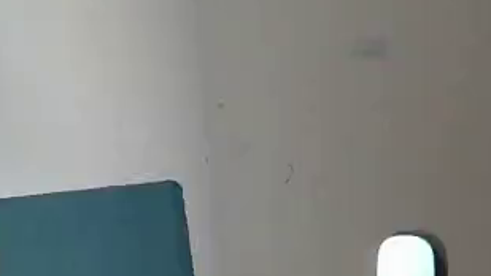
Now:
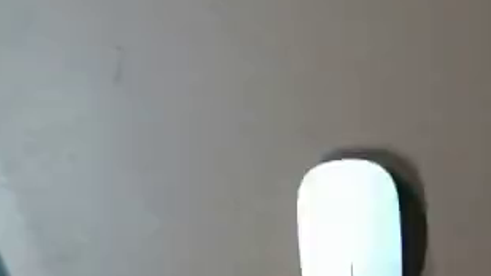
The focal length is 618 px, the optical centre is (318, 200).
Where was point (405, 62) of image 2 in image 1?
[442, 185]
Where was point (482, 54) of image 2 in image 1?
[483, 184]
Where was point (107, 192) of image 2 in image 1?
[267, 244]
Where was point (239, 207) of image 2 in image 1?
[342, 259]
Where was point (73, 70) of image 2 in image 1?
[263, 173]
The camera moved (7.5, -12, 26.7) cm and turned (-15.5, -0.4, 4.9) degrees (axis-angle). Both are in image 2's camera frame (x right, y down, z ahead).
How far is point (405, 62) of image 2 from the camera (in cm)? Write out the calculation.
In image 1: (442, 185)
Lens distortion: small
Without the rotation = (442, 185) rotated by (15.5, 0.4, -4.9) degrees = (443, 1)
Shift in y = 1 - 62 = -61 px
Pixels from centre = 1 - 200 = -199 px
Depth = (focal length * move down - pixels from centre * move ahead) / shift = (618 * (-12) - (-199) * 26.7) / (-61) = (-7416 - (-5313.3)) / (-61) = -2102.7 / (-61) = 34.5 cm
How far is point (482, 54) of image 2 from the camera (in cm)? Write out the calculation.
In image 1: (483, 184)
Lens distortion: small
Without the rotation = (483, 184) rotated by (15.5, 0.4, -4.9) degrees = (486, -4)
Shift in y = -4 - 54 = -58 px
Pixels from centre = -4 - 200 = -204 px
Depth = (focal length * move down - pixels from centre * move ahead) / shift = (618 * (-12) - (-204) * 26.7) / (-58) = (-7416 - (-5446.8)) / (-58) = -1969.2 / (-58) = 34.0 cm
